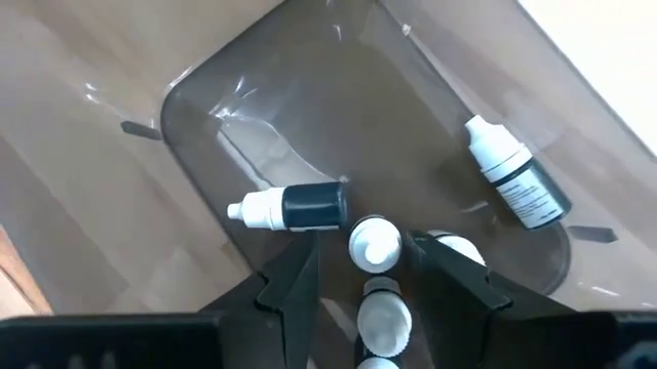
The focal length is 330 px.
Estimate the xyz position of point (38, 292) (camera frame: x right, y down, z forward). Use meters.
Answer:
(-0.149, 0.054, 0.166)

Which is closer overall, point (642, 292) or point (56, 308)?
point (642, 292)

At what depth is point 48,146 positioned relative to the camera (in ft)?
0.556

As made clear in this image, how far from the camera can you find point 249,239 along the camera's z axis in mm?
154

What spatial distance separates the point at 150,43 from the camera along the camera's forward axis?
165 mm

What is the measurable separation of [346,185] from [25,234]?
0.167 meters

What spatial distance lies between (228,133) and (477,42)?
0.397 ft

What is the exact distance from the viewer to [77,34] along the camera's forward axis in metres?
0.171

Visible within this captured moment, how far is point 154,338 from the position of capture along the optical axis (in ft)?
0.113

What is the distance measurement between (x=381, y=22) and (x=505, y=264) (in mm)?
121

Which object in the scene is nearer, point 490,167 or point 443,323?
point 443,323

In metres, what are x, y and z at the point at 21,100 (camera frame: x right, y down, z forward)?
(-0.164, -0.045, 0.173)

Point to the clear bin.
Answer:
[205,92]

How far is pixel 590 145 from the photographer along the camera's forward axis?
138 mm

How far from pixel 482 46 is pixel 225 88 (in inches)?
4.71

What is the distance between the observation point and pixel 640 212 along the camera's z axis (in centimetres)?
13.5

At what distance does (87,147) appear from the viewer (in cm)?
16.7

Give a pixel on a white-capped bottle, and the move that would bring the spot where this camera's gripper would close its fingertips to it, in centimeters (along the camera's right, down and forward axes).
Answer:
[373, 244], offset (0.2, 0.0, -0.4)
